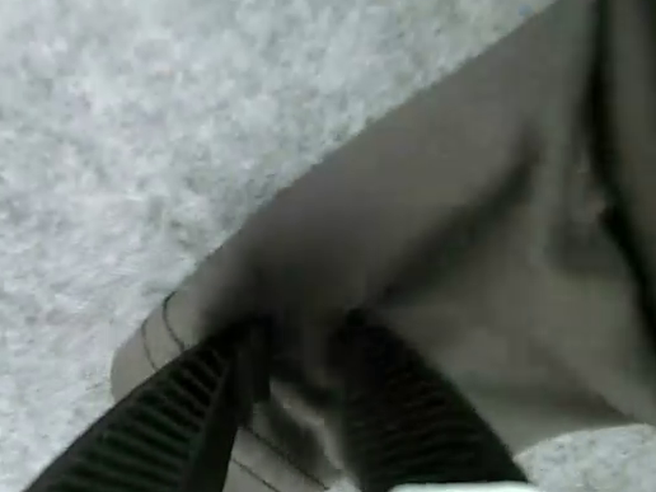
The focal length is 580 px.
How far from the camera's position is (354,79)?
9.2 centimetres

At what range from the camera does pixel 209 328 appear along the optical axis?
0.116 m

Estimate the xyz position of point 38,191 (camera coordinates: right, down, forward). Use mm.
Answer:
(-48, -9, 94)

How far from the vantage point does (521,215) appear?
0.335 ft

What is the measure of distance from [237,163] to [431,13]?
0.127ft

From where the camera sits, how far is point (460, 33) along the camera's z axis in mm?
90

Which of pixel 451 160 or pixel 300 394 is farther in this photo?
pixel 300 394

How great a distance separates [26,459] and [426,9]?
0.124m

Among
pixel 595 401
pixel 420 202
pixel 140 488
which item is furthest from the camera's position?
pixel 595 401

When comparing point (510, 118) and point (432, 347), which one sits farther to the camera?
point (432, 347)

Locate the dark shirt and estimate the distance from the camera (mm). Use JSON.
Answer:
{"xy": [471, 234], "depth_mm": 105}

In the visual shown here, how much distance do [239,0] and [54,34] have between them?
28 millimetres

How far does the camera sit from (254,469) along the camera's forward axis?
13.2cm

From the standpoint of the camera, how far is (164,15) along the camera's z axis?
0.084 metres

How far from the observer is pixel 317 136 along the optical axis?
0.319 ft

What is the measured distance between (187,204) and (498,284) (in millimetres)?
59

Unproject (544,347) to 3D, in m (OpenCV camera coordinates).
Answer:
(0.041, 0.019, 0.115)

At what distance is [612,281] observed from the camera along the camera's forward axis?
4.20 inches
